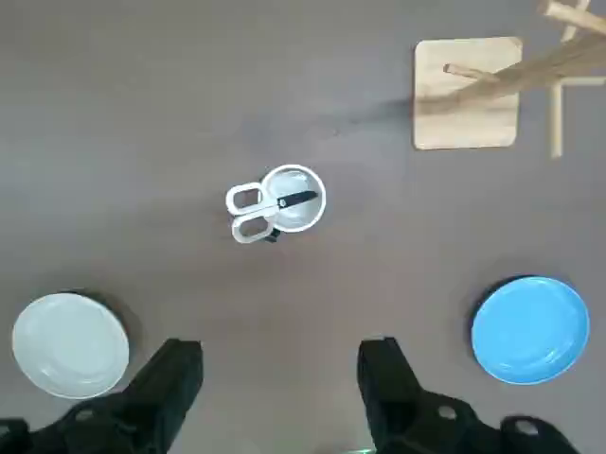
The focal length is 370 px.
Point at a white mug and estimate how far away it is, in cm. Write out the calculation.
Pixel: (291, 179)
Opposite edges: (269, 172), (283, 231)
Size in pixels = sqrt((283 - 269)^2 + (231 - 172)^2) = 61 px
Real size ≈ 8.7 cm
Depth = focal length * real size / size in pixels = 370 * 8.7 / 61 = 52.8 cm
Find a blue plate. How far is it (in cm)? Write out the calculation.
Pixel: (531, 325)
Opposite edges: (488, 372), (572, 289)
Size in pixels = sqrt((572 - 488)^2 + (372 - 289)^2) = 118 px
Real size ≈ 19.9 cm
Depth = focal length * real size / size in pixels = 370 * 19.9 / 118 = 62.4 cm
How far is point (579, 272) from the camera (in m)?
0.624
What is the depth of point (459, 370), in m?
0.662
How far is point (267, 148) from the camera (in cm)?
59.0
